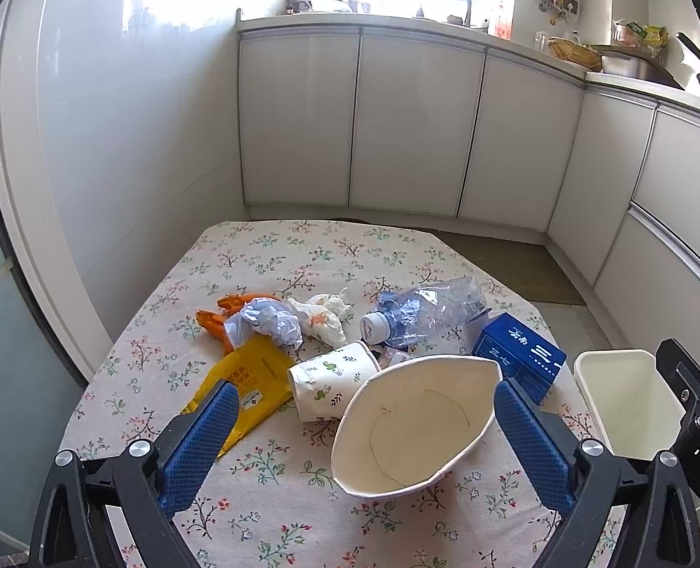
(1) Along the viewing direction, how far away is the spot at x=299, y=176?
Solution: 105.3 centimetres
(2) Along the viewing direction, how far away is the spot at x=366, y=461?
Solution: 21.6 centimetres
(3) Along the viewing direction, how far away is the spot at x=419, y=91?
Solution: 84.1 centimetres
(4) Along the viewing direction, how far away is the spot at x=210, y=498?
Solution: 20.5 centimetres
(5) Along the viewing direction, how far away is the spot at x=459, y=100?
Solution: 84.3 centimetres
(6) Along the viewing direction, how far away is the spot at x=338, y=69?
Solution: 81.7 centimetres
